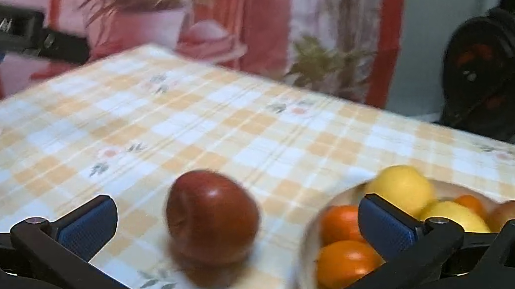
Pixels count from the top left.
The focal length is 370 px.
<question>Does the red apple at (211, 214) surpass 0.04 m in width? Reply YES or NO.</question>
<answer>YES</answer>
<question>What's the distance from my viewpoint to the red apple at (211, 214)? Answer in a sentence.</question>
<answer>In this image, the depth of the red apple at (211, 214) is roughly 0.213 m.</answer>
